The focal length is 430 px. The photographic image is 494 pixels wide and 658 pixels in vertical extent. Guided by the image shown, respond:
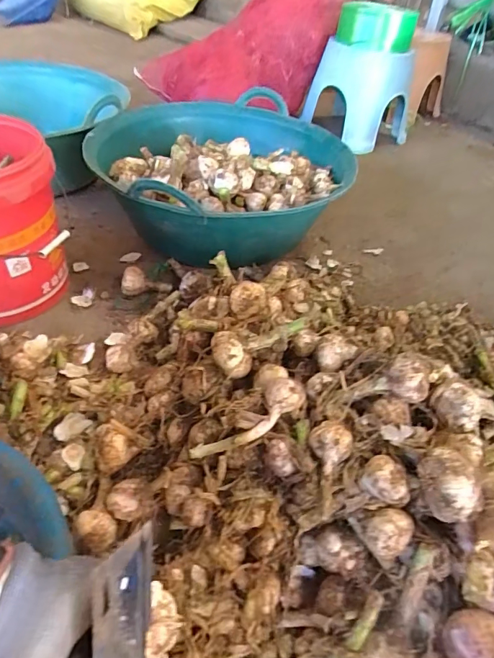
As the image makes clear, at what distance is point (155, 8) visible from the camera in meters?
2.345

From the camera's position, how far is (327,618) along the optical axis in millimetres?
404

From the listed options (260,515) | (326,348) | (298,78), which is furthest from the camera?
(298,78)

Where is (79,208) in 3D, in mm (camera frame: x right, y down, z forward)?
(-399, -287, 1021)

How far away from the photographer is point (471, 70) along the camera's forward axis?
1.856 meters

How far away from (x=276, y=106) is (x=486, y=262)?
0.659 meters

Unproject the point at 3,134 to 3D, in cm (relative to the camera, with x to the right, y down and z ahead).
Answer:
(-40.4, -32.1, 71.0)

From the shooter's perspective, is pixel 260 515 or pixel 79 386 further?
pixel 79 386

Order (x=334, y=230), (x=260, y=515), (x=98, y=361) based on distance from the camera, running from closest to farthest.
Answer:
(x=260, y=515) < (x=98, y=361) < (x=334, y=230)

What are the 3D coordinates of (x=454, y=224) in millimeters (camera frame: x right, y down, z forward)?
(554, -279, 1143)

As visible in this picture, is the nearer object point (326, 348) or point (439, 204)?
point (326, 348)

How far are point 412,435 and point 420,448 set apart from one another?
15 millimetres

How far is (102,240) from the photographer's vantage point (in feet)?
3.119

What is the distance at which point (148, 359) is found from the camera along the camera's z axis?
0.696 meters

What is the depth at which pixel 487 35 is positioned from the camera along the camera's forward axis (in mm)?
1823

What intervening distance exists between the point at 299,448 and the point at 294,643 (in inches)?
7.12

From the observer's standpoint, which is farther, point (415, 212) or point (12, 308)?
point (415, 212)

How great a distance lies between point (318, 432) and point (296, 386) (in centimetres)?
5.3

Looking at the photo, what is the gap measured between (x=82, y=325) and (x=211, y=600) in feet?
1.619

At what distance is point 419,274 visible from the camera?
0.953 m

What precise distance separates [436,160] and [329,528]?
1517 mm

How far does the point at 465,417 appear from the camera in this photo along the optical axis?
1.465 feet

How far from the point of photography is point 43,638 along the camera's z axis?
246 millimetres
